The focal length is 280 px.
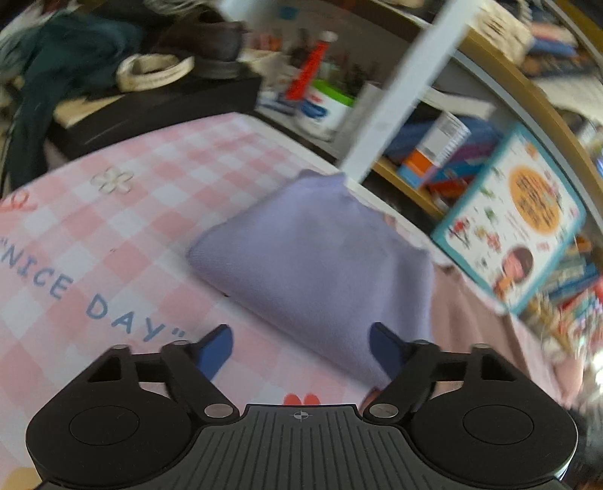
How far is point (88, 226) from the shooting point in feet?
0.519

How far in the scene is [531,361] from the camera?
362mm

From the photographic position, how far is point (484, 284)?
1.380ft

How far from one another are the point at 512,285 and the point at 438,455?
0.511 meters

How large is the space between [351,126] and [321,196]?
0.894ft

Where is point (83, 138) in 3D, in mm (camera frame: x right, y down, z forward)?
(-220, -122, 200)

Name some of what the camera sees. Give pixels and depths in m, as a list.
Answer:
- pink checked cloth (124, 225): 0.176 m
- folded lilac garment (320, 259): 0.210 m

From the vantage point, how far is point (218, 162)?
288 millimetres

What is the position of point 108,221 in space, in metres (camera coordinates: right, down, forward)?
(-0.143, -0.028, 0.170)

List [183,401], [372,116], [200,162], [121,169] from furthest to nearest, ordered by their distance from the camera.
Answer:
[372,116] > [200,162] > [121,169] > [183,401]

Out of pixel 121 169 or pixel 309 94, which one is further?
pixel 309 94

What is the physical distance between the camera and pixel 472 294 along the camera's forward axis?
13.48 inches

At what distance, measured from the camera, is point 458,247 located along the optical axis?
420 mm

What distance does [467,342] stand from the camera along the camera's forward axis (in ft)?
0.821

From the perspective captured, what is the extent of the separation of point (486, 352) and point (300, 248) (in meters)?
0.148

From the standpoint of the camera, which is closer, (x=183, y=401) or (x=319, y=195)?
(x=183, y=401)

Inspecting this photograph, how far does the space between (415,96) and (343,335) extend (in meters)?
0.357

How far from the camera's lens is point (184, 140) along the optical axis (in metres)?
0.285
